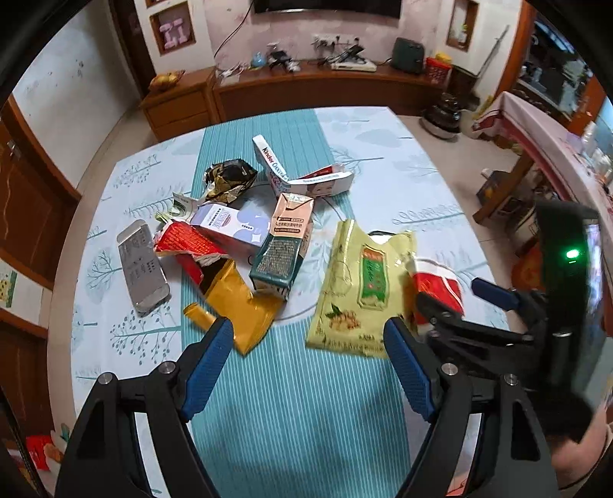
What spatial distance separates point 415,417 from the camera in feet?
0.623

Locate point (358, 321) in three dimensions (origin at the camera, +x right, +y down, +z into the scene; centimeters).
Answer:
(5.2, 6.2, 22.4)

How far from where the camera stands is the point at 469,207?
1138 millimetres

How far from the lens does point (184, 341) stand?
23.2cm

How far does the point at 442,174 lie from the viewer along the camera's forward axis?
125.0 centimetres

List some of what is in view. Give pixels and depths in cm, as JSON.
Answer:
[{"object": "cup", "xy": [436, 289], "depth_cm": 20.6}, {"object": "gold wrapper", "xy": [239, 303], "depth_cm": 22.8}, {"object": "tablecloth", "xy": [291, 402], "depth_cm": 20.5}]

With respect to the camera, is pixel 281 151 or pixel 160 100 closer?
pixel 281 151

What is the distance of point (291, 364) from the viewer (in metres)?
0.223

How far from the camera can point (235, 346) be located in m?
0.232

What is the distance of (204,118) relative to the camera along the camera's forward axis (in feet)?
4.065

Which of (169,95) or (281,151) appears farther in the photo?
(169,95)

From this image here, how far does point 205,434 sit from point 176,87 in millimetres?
1685

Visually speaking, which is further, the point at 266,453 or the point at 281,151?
the point at 281,151

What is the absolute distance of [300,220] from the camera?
238mm

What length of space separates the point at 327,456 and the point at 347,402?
6.5 centimetres

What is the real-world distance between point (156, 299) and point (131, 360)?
0.297 ft

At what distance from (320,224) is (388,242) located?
88 mm

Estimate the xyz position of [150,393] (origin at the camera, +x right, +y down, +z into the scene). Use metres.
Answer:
(-0.056, 0.048, 0.061)
